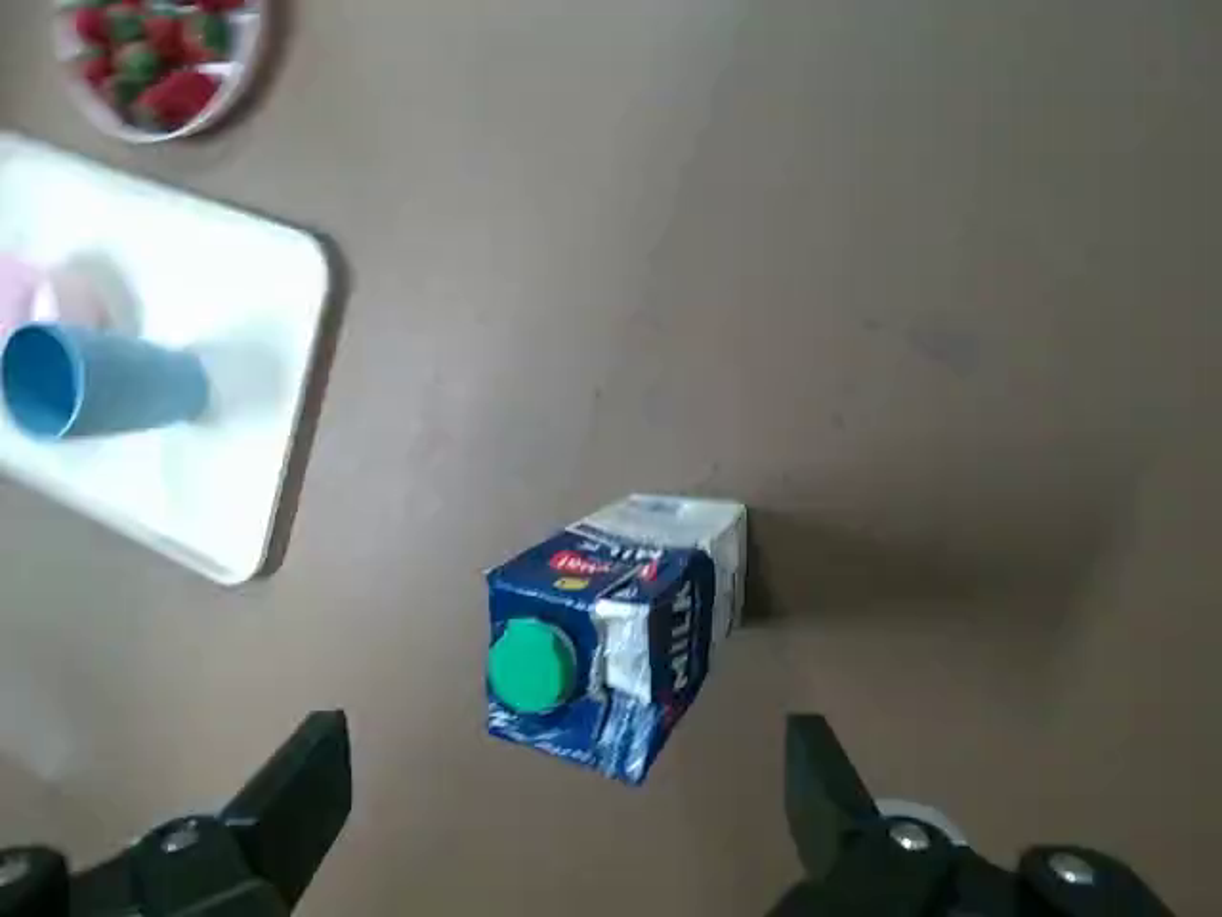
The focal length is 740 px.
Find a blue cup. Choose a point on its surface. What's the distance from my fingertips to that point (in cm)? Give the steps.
Where the fingertips would meet: at (573, 720), depth: about 15.6 cm
Blue cup: at (83, 373), depth: about 45.4 cm
Ahead = object depth - fingertip depth = 45.4 - 15.6 = 29.8 cm
Right of the fingertips: about -32.0 cm
Down from the fingertips: about -10.9 cm
Total distance = sqrt(ahead^2 + right^2 + down^2) = sqrt(29.8^2 + (-32.0)^2 + (-10.9)^2) = 45.1 cm
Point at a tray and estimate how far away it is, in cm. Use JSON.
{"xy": [210, 277], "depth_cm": 54.4}
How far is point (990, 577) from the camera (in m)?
0.393
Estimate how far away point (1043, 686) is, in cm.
38.8
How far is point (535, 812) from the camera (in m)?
0.492
